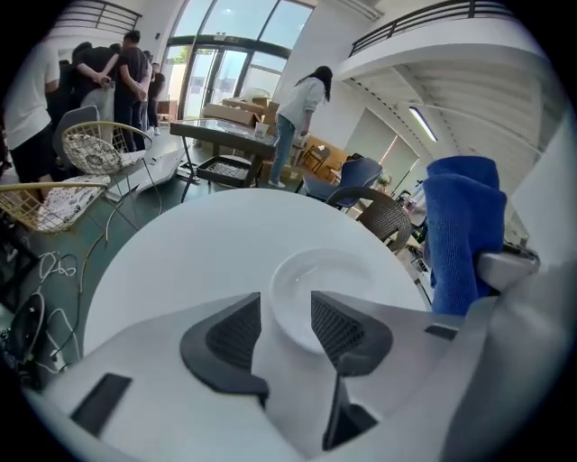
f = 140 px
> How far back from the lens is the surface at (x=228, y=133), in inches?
It's 22.9 in away.
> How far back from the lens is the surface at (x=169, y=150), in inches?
It's 69.2 in away.
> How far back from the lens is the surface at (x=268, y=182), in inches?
It's 72.4 in away.
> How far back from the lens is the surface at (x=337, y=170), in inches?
It's 155.1 in away.
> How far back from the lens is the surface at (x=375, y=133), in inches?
It's 131.1 in away.
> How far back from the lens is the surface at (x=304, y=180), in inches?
It's 45.7 in away.
